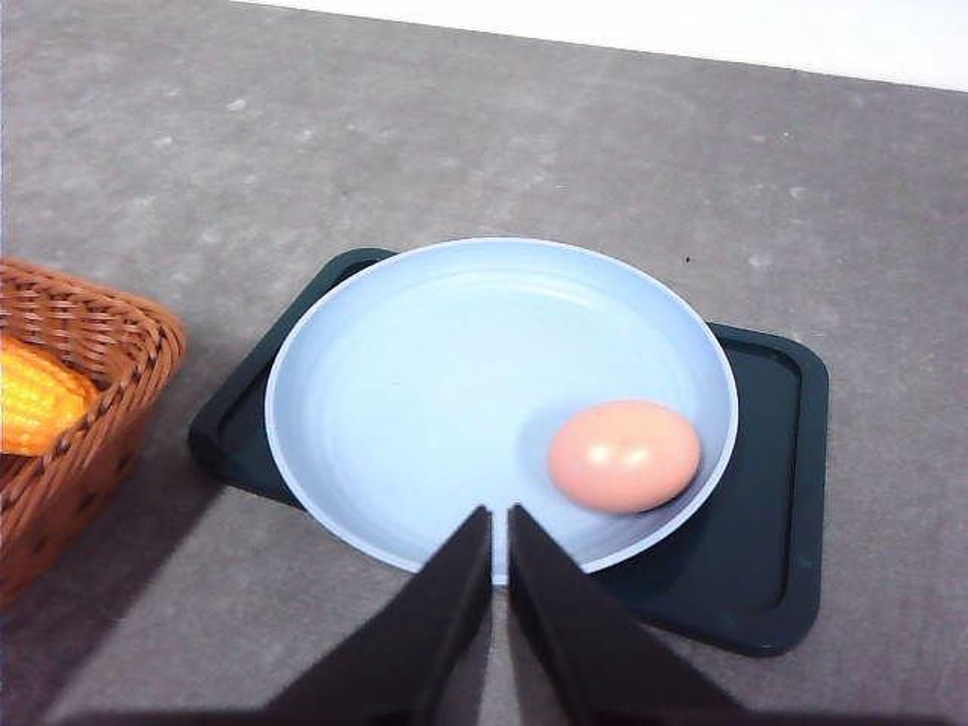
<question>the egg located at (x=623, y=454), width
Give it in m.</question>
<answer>0.057 m</answer>
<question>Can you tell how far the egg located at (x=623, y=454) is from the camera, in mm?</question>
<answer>254 mm</answer>
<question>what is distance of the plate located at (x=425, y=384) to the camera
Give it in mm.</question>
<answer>321 mm</answer>
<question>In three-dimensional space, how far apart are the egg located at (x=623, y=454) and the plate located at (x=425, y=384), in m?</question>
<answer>0.108 m</answer>
